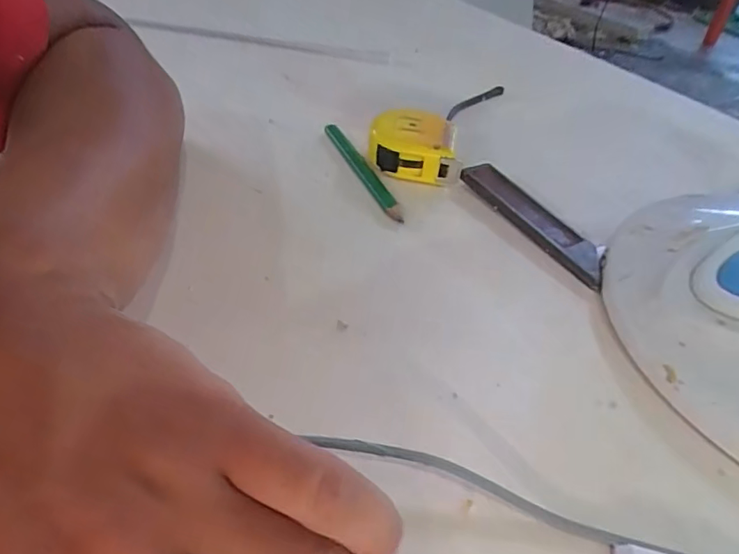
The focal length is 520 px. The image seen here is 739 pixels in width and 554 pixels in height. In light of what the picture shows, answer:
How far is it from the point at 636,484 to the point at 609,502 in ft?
0.052

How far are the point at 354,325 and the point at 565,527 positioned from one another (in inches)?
5.16

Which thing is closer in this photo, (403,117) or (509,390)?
(509,390)

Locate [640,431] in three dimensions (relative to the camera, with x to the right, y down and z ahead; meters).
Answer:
(0.124, 0.070, 0.234)

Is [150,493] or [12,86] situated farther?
[12,86]

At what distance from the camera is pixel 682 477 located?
8.55 inches

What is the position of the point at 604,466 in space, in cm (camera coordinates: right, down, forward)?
(10.2, 8.2, 22.3)

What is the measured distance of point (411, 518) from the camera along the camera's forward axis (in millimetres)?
198

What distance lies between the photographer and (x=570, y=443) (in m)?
0.231

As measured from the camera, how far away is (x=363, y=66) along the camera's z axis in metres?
0.548

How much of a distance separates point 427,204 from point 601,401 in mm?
177

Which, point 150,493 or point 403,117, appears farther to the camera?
point 403,117

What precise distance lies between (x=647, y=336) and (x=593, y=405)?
4.8cm

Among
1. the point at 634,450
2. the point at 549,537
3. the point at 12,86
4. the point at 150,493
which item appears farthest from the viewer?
the point at 12,86

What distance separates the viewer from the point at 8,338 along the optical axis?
14.0 centimetres

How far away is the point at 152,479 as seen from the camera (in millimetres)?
123

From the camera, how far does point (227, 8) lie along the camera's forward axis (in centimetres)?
114.5

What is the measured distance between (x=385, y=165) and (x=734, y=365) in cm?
24.4

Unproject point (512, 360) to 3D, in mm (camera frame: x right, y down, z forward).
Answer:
(72, 42, 260)

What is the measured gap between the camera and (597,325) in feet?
0.912

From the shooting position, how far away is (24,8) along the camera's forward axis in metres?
0.263

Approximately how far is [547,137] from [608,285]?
0.243 meters

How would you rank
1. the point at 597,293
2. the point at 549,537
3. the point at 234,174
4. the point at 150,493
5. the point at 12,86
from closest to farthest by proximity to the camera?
the point at 150,493
the point at 549,537
the point at 12,86
the point at 597,293
the point at 234,174
